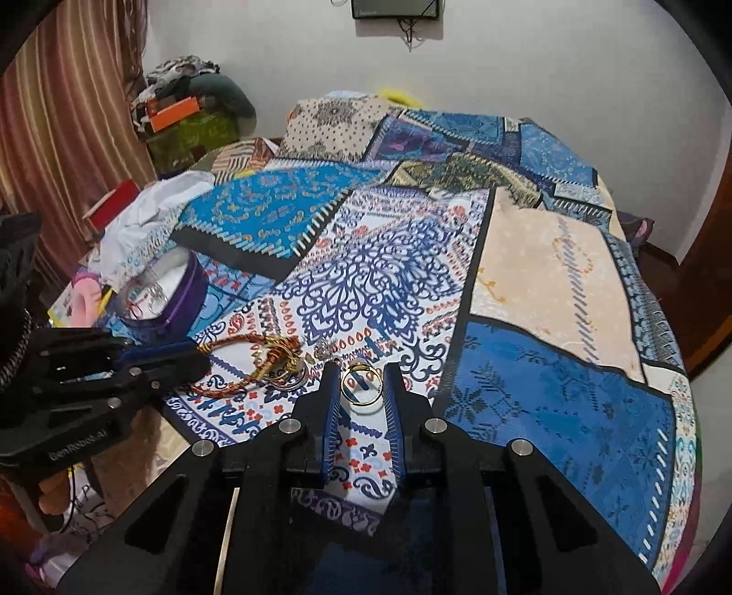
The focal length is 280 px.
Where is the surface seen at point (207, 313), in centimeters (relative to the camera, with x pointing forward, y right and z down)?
(22.4, -13.1, 1.0)

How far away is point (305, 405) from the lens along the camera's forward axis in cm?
9.0

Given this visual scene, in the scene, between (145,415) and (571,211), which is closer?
(145,415)

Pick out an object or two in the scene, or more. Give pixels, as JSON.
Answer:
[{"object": "gold ring", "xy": [362, 389]}]

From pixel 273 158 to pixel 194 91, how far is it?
1130 mm

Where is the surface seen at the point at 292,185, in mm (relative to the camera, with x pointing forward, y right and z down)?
(357, -88, -160)

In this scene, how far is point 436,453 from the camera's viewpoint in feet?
0.225

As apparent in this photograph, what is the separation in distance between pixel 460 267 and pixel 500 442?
13.0 cm

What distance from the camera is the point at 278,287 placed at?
0.187 metres

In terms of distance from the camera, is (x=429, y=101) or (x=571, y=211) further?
(x=429, y=101)

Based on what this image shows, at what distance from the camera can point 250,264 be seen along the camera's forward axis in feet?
0.868

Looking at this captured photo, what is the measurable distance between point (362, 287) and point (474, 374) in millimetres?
84

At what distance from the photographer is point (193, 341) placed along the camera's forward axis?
15.5cm

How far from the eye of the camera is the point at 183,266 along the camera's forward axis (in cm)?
23.3

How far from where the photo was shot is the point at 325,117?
1.762ft

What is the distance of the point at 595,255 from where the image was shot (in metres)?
0.224

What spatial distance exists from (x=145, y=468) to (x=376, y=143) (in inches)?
25.13

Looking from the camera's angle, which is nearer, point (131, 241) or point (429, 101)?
point (131, 241)
